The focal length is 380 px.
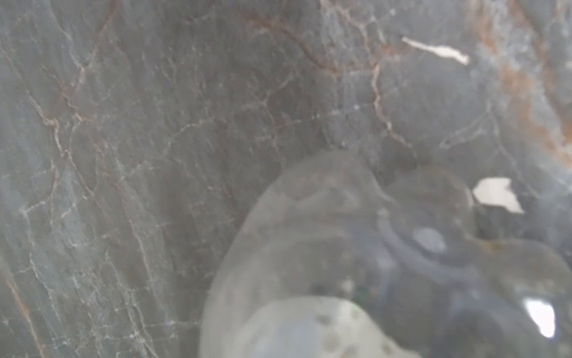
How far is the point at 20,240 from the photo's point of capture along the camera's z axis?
20.2 centimetres

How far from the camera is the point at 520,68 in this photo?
7.3 cm

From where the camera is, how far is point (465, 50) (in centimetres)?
7.8

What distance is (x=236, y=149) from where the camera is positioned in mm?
118

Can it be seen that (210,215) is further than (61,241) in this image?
No

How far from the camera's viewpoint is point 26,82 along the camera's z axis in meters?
0.166

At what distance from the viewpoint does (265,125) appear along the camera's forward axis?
0.362ft

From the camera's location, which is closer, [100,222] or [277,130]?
[277,130]

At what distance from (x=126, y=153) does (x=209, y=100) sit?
0.044 metres

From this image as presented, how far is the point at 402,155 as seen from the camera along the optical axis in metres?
0.091

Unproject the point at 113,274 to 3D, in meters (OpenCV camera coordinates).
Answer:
(-0.070, 0.037, 0.168)

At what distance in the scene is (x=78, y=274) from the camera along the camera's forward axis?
18.3cm

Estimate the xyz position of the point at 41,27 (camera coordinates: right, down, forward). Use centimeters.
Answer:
(-8.8, -5.2, 15.1)

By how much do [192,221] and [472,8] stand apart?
0.105 m

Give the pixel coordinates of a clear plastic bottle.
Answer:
(392, 288)

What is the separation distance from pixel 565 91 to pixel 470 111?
0.019 m

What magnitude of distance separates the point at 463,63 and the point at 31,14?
15.6cm

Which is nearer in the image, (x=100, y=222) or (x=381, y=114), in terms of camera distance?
(x=381, y=114)
